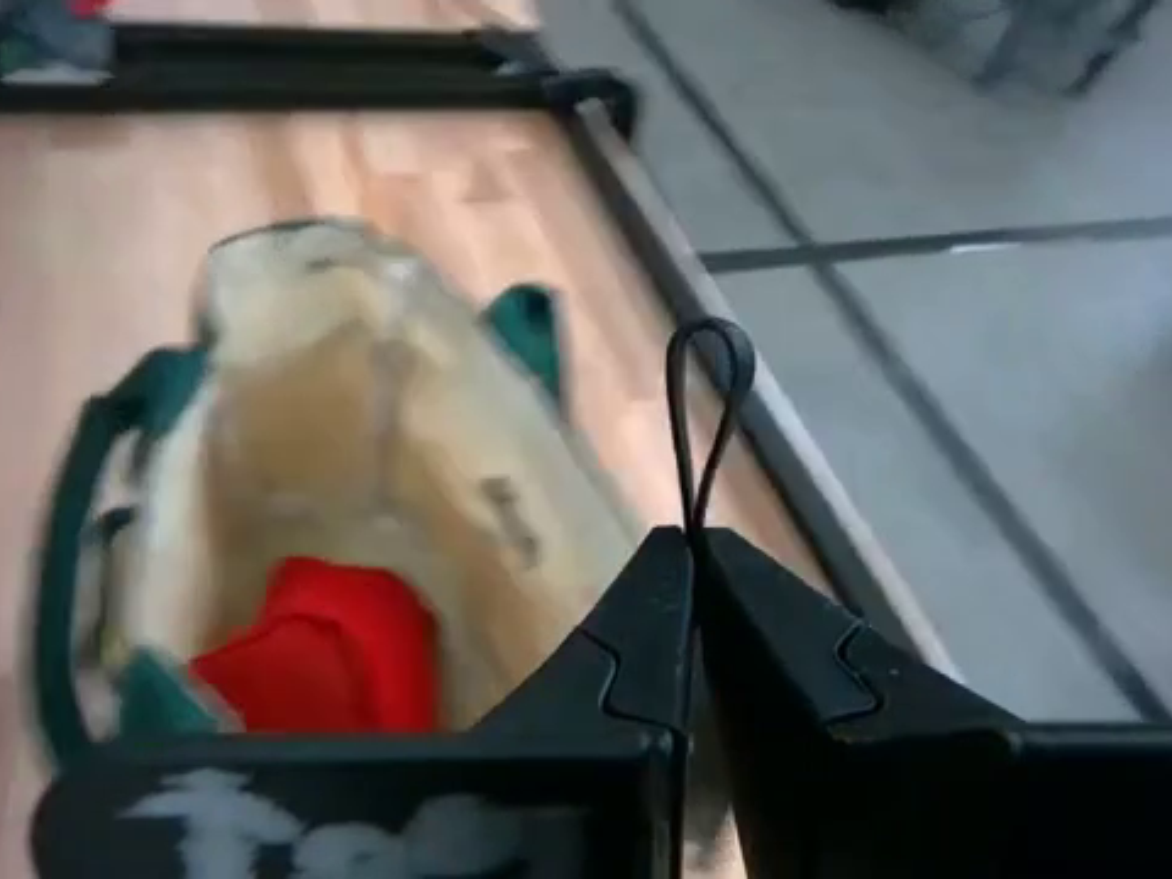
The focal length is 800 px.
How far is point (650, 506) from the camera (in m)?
0.406
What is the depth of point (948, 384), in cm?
193.2
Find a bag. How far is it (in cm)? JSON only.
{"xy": [352, 438], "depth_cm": 31.0}
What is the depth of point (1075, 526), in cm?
174.9
